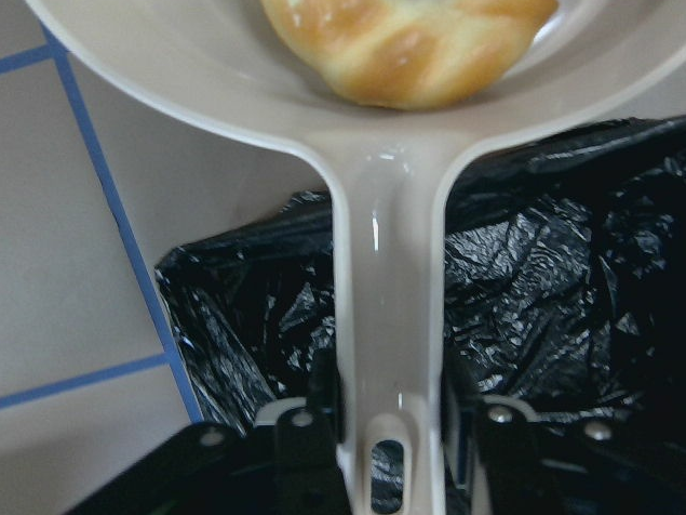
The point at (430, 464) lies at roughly 0.14 meters from the camera.
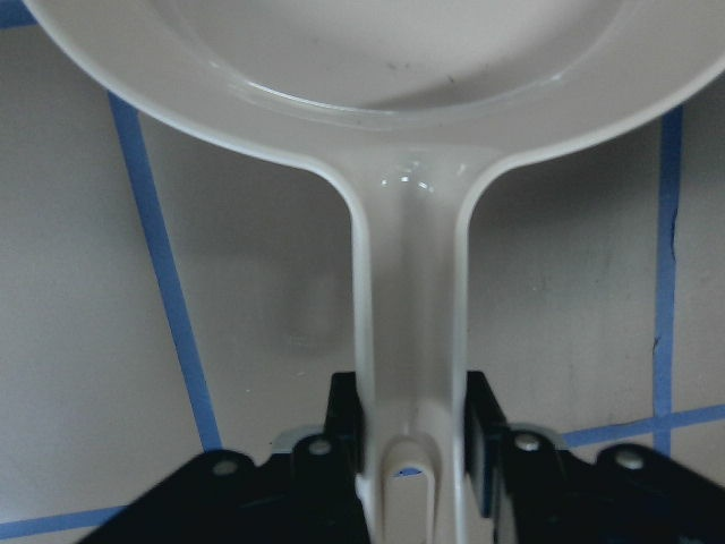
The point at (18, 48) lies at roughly 0.21 meters from the camera.
